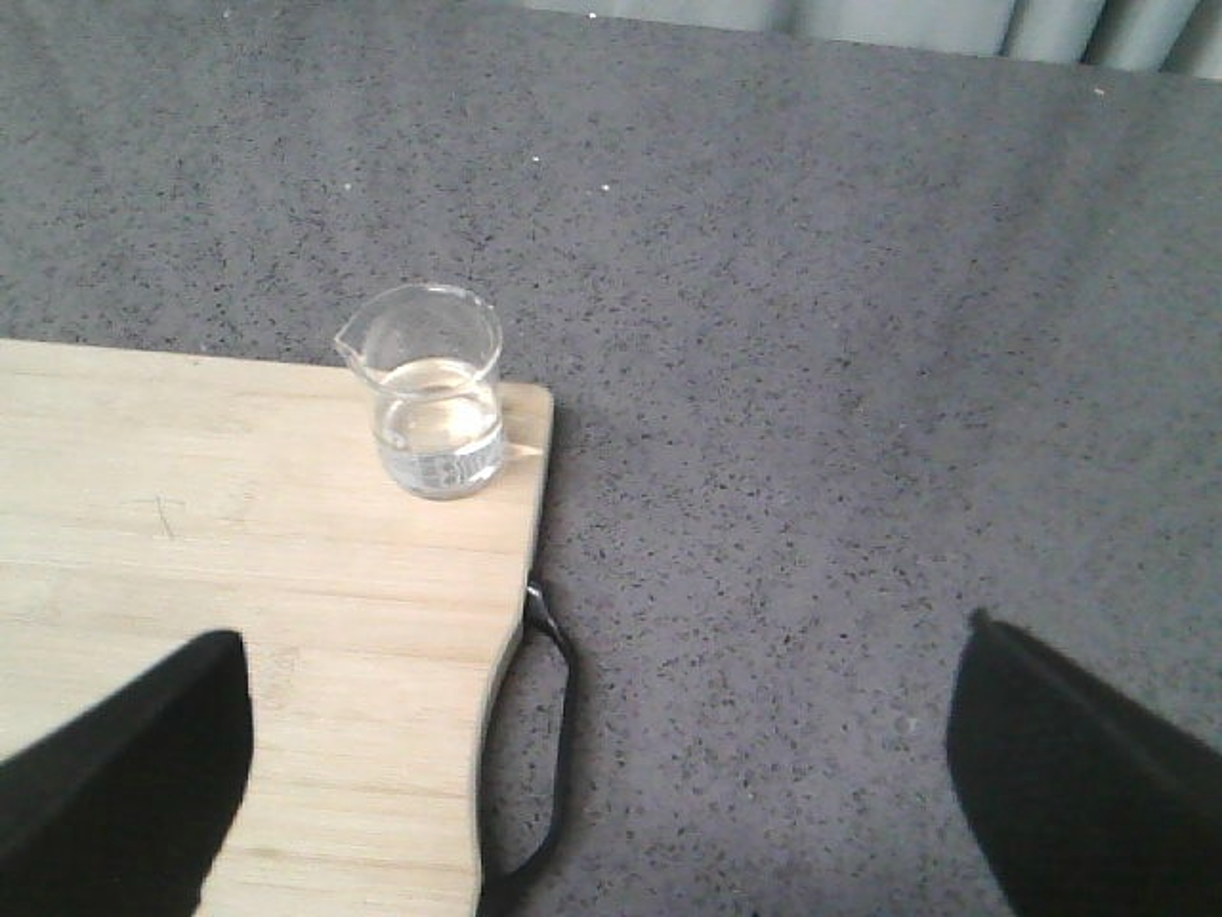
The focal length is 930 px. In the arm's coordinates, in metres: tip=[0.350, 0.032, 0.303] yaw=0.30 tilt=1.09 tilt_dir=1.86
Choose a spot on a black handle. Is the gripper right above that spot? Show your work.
Black handle: at (503, 889)
Going straight down, the gripper lands: below the image
Gap right in the image ≈ -0.031 m
Gap up in the image ≈ 0.026 m
Image right, in the arm's axes = (cos(yaw), sin(yaw)) = (cos(0.30), sin(0.30)) = (0.955, 0.296)
Image up, in the arm's axes = (-sin(yaw), cos(yaw)) = (-0.296, 0.955)
Move = gap right × image right + gap up × image up = -0.031 × (0.955, 0.296) + 0.026 × (-0.296, 0.955) = (-0.037, 0.016) m
Target = tip + move = (0.350, 0.032) + (-0.037, 0.016) = (0.313, 0.048) m
Length of the move = √((-0.037)² + 0.016²) = 0.040 m
Lined up (within 0.02 m)? 0.040 ≥ 0.02, so no
